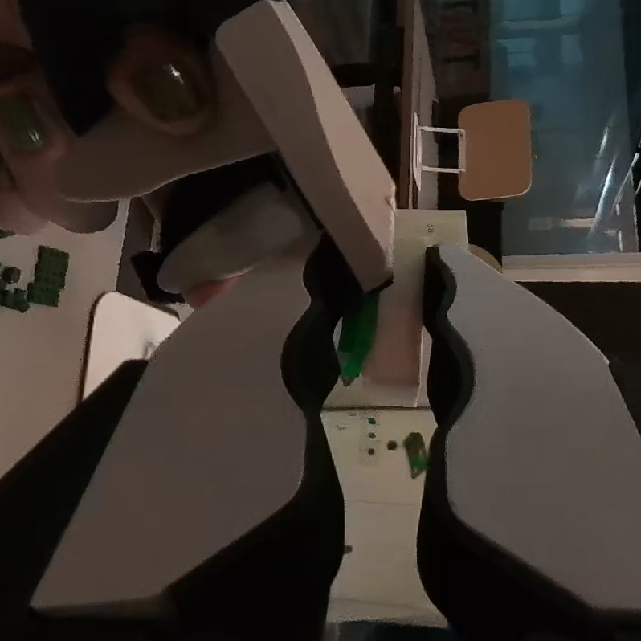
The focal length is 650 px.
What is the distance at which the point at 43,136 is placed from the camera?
0.157 m

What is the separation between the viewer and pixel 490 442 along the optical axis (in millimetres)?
79

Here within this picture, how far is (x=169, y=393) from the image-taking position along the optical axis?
9.0cm

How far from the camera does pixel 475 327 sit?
0.324ft

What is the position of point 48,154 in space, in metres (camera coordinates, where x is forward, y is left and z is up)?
(0.160, 0.063, 0.040)

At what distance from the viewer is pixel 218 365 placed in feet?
0.310

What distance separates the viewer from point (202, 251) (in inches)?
6.94

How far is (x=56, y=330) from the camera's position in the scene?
22.61 inches

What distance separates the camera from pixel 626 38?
170.74 inches

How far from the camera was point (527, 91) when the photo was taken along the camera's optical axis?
14.788ft
